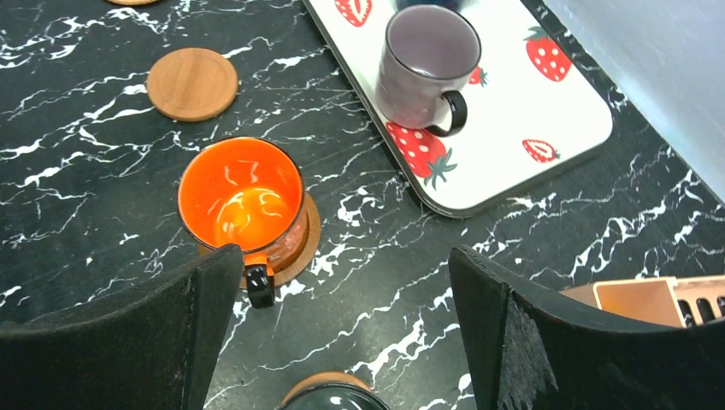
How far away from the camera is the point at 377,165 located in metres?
0.381

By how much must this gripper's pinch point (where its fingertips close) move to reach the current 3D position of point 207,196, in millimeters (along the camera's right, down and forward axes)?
(-111, -27, 133)

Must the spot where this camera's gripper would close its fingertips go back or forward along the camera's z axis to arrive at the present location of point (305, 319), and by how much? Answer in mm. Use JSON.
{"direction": "forward", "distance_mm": 171}

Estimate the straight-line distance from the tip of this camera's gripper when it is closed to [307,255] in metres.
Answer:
0.186

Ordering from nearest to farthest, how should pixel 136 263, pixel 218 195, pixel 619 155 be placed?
1. pixel 218 195
2. pixel 136 263
3. pixel 619 155

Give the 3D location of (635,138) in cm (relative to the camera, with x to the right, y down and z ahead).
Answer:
(32.3, -8.3, 43.4)

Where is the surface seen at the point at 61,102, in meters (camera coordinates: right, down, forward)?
(-0.300, -0.106, 0.364)

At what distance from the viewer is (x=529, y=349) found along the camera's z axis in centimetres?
8.0

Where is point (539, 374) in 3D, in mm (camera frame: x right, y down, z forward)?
(36, 34, 75)

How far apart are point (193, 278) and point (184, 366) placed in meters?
0.024

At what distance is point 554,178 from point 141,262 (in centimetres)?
41.6

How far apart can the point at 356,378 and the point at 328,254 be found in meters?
0.109

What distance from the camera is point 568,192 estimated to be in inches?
15.61

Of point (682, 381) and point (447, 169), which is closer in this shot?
point (682, 381)

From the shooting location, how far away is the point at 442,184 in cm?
37.6

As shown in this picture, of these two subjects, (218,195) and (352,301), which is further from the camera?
(352,301)

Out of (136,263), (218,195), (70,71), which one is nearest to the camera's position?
(218,195)

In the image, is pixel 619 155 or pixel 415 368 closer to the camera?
pixel 415 368

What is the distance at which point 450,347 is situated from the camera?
1.068ft

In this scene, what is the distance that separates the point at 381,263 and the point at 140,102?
0.293m

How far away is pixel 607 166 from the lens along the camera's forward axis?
0.415 metres

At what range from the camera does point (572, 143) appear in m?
0.411

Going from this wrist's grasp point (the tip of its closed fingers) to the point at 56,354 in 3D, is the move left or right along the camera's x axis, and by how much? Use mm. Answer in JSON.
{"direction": "left", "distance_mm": 41}

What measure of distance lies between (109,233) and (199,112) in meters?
0.141

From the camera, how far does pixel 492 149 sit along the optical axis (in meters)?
0.399

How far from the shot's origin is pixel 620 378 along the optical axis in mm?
55
